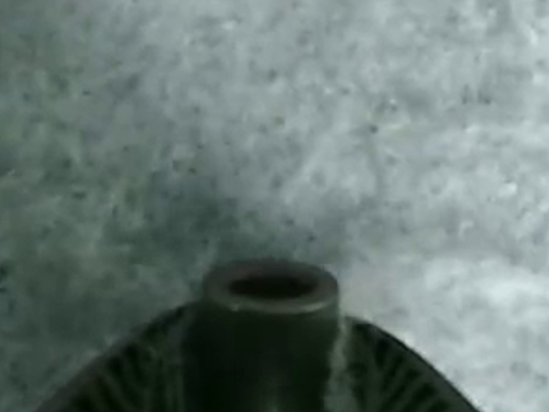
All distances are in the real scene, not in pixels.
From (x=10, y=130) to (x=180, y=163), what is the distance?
2.8 centimetres

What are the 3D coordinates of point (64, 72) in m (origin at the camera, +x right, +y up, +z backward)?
(-0.034, 0.022, -0.137)

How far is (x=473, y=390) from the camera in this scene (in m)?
0.13

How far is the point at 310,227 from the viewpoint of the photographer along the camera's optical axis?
0.13 m

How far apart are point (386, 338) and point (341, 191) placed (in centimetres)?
2.8

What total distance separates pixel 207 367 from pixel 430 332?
3.9 centimetres

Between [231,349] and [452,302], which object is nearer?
[231,349]

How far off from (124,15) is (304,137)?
3.5 cm

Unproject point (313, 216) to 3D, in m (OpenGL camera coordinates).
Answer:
(0.006, -0.002, -0.132)

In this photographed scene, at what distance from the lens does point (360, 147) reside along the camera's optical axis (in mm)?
132

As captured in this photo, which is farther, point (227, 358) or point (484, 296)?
point (484, 296)

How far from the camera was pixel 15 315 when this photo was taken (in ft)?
0.44

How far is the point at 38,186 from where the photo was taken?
136 mm

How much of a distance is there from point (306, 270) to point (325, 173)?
0.02 m

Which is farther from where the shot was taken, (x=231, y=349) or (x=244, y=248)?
(x=244, y=248)

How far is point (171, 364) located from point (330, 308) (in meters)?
0.02

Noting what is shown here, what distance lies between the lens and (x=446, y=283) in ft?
0.43

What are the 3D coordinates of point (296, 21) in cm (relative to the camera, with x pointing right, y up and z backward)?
(0.4, 2.9, -13.4)

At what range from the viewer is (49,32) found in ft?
0.45

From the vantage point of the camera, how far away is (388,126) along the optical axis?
13.1 centimetres

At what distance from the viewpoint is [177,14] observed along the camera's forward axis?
0.14 meters
